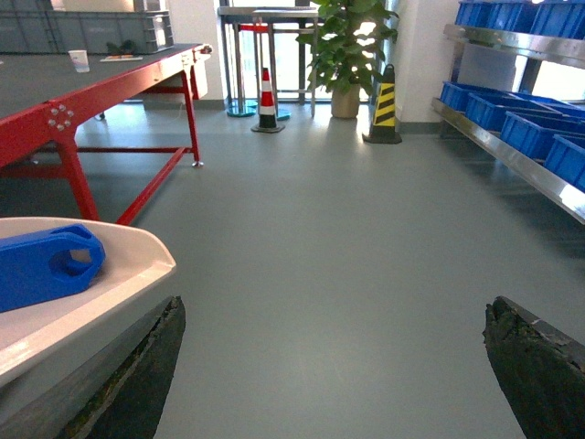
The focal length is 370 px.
I'm checking: the spot at [129, 337] further than 3 centimetres from the camera? (Y/N) Y
What margin of depth does the stainless-steel shelf at [513, 151] have over the spot at [90, 300]? (Unit: cm) Write numbers in words. One hundred eighty-eight centimetres
depth of the spot at [538, 129]
(Unit: cm) Write numbers in words. One hundred ninety-four centimetres
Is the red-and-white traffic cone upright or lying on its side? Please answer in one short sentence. The red-and-white traffic cone is upright.
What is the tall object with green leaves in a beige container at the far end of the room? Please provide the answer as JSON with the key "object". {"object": "potted plant"}
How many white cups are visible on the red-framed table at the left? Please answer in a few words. One white cup.
For this image, determine the depth of the spot at [37, 112]. (Unit: cm) Write numbers in words. One hundred eight centimetres
